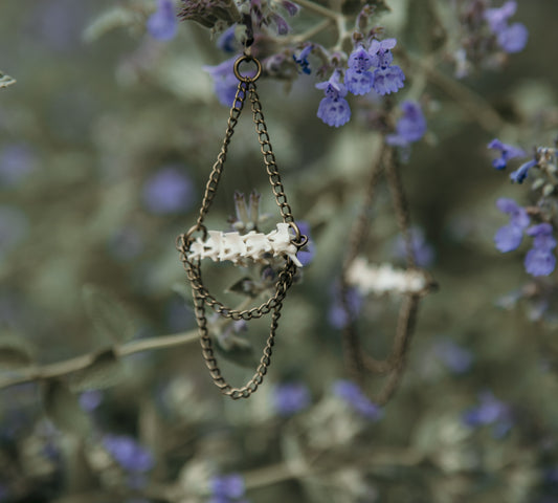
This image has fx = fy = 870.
Operator: What's the depth to the white bone segment @ (245,246), in centimetres? Return JSON.
Robot: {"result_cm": 18.1}
Operator: What's the depth to the blue-purple flower cluster @ (360,80), in centimetres? Return JSON.
Robot: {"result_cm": 18.8}
Operator: What's the depth to the snake vertebrae earring @ (240,243), in centimetres? Return JSON.
Robot: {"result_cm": 18.1}
Operator: What's the depth to the green leaf @ (113,22), in centimetres? Return JSON.
Robot: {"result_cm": 24.3}
